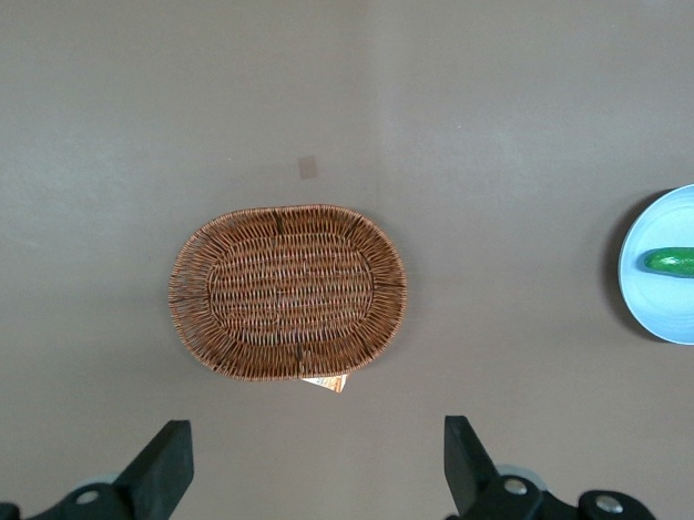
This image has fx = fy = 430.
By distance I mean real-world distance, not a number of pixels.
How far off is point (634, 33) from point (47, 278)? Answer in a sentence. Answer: The 3D distance between point (47, 278) and point (634, 33) comes to 83.4 cm.
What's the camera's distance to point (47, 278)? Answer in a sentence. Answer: In camera coordinates, point (47, 278) has a depth of 57.1 cm.
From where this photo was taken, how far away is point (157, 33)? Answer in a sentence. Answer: The camera's distance to point (157, 33) comes out to 54.2 cm.
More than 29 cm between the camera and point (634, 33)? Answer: Yes.
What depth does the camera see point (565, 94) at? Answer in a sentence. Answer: In this image, the depth of point (565, 94) is roughly 56.1 cm.
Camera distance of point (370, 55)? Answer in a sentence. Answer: From the lens, point (370, 55) is about 55.0 cm away.
